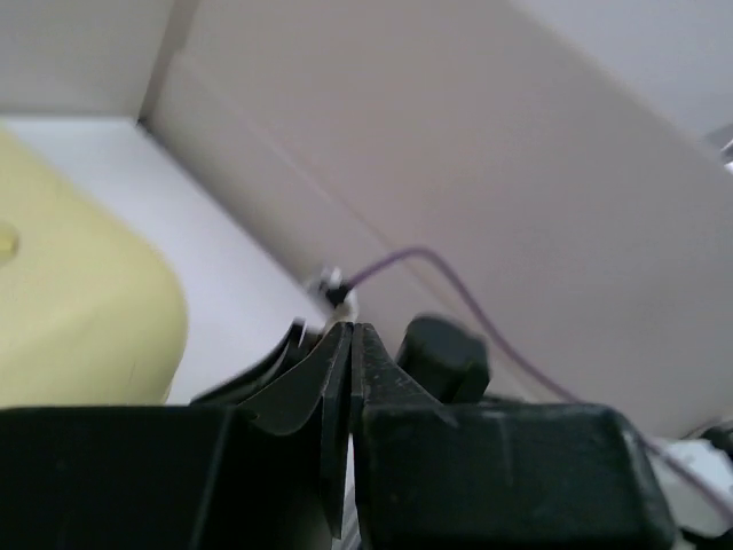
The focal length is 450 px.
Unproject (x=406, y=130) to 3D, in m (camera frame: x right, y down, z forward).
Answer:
(0.059, -0.224, 0.659)

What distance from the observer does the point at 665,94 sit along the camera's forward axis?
1.867 ft

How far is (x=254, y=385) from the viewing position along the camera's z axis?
1.086ft

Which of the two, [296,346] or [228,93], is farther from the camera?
[228,93]

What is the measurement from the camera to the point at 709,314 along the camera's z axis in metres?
0.565

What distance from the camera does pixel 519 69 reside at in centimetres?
57.5

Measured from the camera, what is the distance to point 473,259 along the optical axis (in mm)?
673

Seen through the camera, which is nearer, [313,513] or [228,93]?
[313,513]

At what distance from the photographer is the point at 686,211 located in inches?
21.40

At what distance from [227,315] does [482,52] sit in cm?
50.0

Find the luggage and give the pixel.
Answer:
[70,309]

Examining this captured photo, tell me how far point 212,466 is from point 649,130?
0.648 meters

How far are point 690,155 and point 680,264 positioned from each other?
5.34 inches

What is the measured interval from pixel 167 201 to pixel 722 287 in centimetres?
80.7

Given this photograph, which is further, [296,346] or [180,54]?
[180,54]

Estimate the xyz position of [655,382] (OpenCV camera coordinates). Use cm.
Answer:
(40.9, 14.4, 61.5)

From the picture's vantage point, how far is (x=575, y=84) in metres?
0.554

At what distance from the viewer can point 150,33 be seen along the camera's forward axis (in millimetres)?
725
